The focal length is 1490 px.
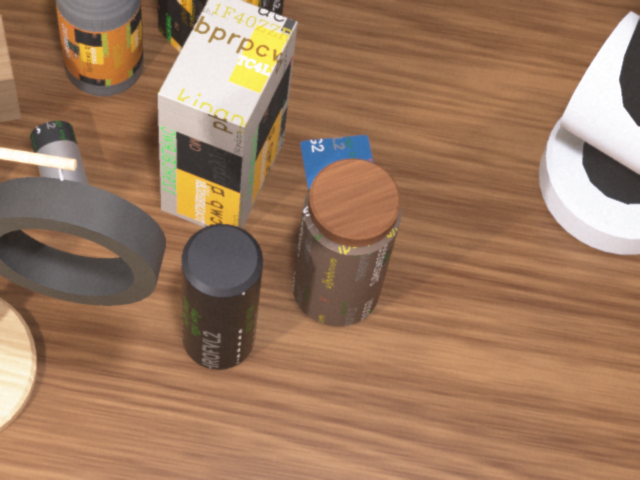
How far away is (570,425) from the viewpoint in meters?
1.076

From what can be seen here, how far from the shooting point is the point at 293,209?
1137mm

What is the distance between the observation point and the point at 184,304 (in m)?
1.005

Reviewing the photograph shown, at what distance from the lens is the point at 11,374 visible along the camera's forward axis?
3.427 ft

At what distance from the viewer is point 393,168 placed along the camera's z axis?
3.807ft

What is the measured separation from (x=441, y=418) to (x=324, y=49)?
32.3 centimetres

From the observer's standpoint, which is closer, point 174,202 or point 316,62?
point 174,202

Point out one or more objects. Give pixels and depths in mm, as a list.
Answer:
- can [220,295]: 957 mm

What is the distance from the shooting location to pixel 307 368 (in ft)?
3.542

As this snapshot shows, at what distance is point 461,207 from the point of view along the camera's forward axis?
45.26 inches

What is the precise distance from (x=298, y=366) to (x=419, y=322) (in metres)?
0.097

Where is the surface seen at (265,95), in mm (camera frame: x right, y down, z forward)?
(-37, -97, 1004)

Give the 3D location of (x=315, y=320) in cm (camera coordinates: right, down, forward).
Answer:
(-0.3, 5.9, 108.9)

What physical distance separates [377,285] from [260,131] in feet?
0.446

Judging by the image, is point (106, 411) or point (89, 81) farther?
point (89, 81)

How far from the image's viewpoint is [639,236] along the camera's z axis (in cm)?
111.4

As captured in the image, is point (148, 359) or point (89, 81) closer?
point (148, 359)

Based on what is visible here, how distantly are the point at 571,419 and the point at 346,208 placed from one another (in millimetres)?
245
